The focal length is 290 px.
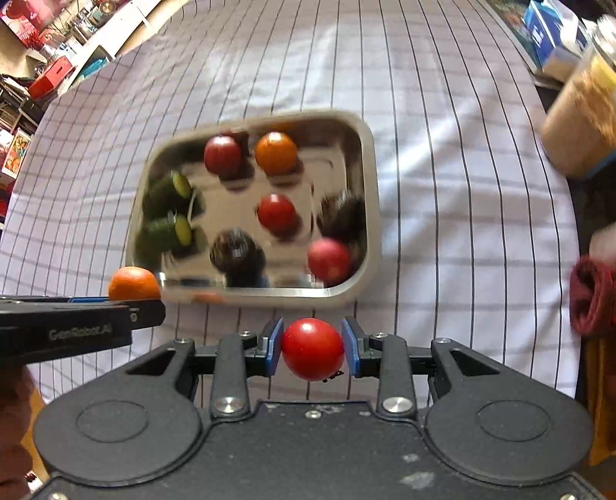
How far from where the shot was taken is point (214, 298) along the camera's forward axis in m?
0.23

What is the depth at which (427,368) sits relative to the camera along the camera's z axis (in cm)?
8.5

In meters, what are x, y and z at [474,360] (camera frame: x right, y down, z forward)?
(0.049, 0.032, 0.073)

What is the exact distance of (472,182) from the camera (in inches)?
9.72

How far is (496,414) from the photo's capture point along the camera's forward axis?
46 mm

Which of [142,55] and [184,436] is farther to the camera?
[142,55]

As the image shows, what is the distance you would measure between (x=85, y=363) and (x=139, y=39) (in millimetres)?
3299

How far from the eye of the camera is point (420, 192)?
254 millimetres

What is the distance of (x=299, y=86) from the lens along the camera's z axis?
315 mm

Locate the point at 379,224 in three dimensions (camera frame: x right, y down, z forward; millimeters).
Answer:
(52, -25, 226)

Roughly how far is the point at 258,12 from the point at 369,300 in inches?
21.38

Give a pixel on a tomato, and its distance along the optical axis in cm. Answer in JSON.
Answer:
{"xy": [313, 349], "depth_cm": 11.2}

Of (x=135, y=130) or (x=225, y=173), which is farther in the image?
(x=135, y=130)

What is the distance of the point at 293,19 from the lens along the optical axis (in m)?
0.36

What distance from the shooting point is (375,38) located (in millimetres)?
319

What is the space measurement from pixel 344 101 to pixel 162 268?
28.0 centimetres

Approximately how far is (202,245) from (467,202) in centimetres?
27.0

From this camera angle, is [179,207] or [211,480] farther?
[179,207]
